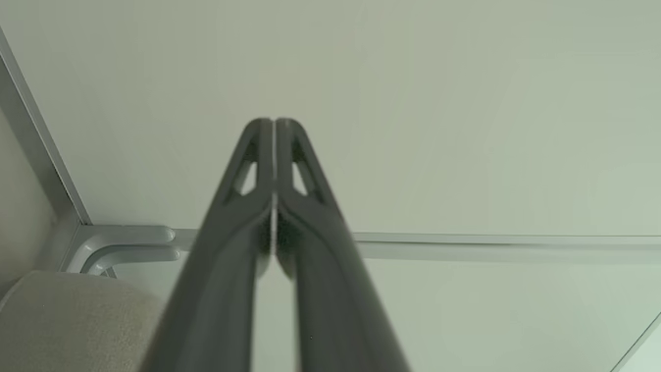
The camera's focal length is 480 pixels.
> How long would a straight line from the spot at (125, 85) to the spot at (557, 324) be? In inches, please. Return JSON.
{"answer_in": 36}
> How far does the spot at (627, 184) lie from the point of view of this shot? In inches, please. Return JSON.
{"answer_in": 31}
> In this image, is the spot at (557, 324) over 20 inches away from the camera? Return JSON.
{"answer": true}
